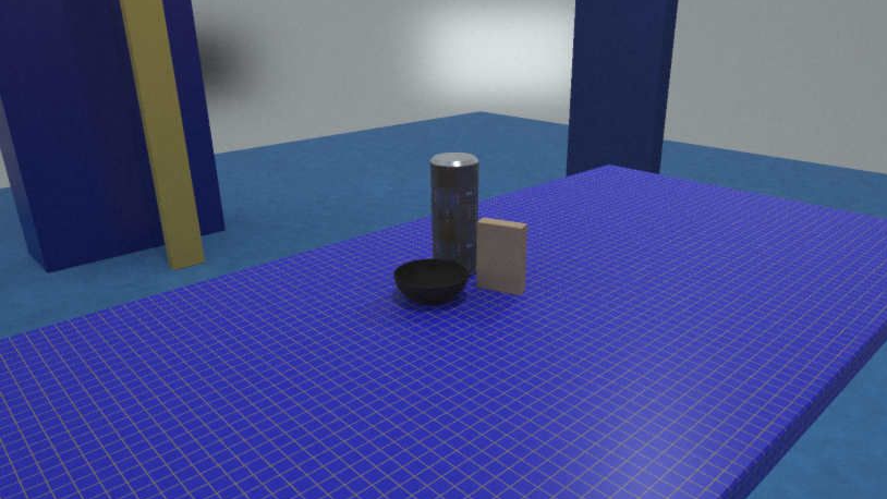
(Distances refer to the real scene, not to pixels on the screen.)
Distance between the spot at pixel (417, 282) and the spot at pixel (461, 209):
9.3cm
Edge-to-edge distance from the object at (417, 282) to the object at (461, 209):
0.7cm
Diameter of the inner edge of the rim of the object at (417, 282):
7.6cm
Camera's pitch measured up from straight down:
69°
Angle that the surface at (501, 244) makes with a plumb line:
0°
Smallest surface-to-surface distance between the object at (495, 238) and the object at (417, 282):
1.2cm
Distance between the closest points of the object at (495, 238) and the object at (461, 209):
2.0cm
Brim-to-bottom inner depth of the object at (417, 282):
2.5cm
